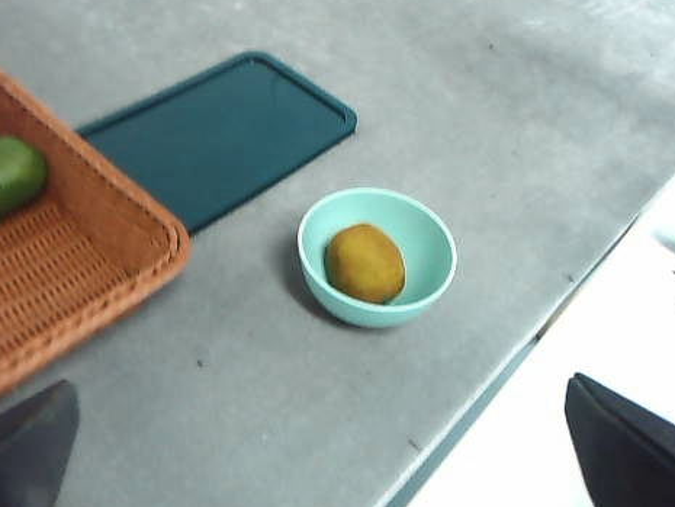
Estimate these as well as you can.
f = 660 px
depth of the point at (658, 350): 0.532 m
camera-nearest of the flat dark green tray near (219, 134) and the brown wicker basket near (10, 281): the brown wicker basket
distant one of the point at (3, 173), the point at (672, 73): the point at (672, 73)
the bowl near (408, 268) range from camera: 0.547 m
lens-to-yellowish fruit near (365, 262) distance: 0.500 m
